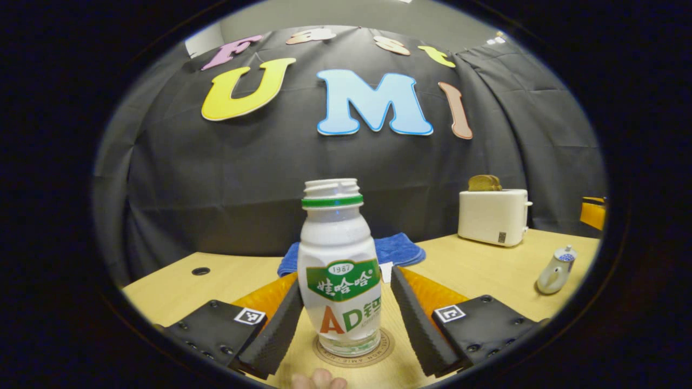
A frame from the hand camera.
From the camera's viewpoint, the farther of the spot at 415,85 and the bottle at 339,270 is the spot at 415,85.
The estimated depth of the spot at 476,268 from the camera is 27.9 centimetres.
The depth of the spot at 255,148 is 42.0 centimetres.
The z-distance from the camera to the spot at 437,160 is 49.6 centimetres.
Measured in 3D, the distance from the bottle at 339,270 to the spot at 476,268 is 37.9 centimetres.
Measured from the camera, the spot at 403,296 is 10.0 centimetres away.
